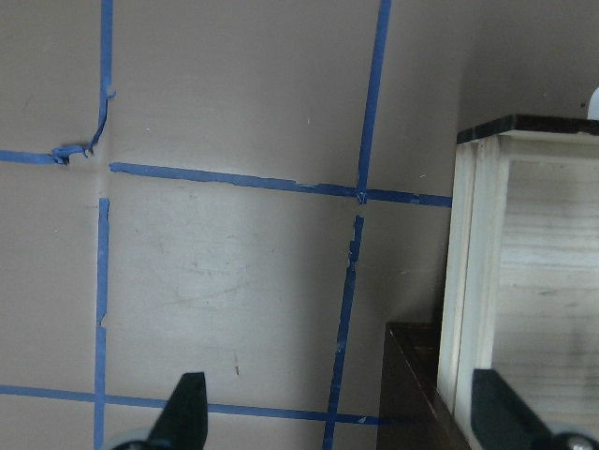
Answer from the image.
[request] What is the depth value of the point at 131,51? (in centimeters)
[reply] 38.3
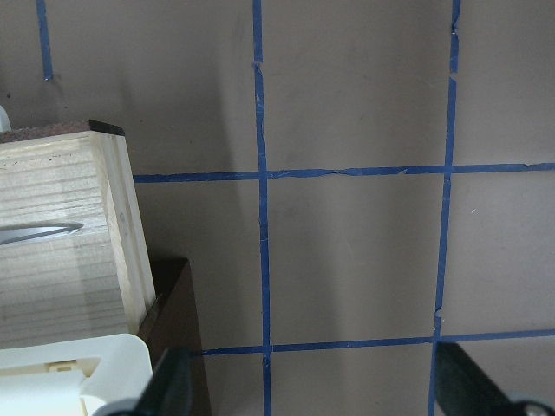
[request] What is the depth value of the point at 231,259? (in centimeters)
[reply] 52.1
